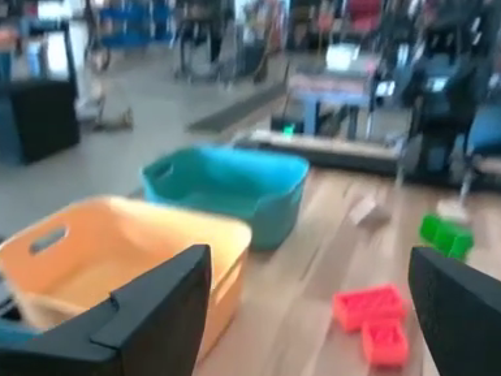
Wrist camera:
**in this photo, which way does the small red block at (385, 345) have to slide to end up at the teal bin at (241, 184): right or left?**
left

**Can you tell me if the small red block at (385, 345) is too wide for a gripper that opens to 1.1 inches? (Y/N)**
Y

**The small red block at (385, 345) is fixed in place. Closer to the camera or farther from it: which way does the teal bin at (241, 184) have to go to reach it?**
closer

